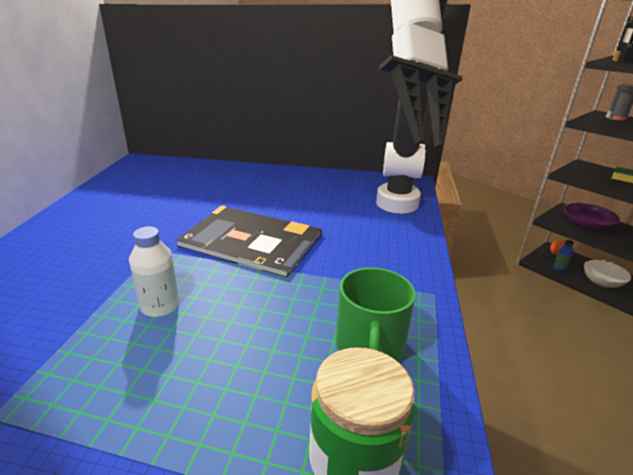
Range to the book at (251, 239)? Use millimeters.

711 mm

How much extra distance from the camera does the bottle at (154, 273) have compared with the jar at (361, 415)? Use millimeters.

202 mm

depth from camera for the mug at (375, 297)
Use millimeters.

547 mm

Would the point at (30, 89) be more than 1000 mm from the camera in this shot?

no

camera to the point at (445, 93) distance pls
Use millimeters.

536 mm

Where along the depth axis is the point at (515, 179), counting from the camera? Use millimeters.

2609 mm

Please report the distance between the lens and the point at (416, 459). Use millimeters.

409 mm

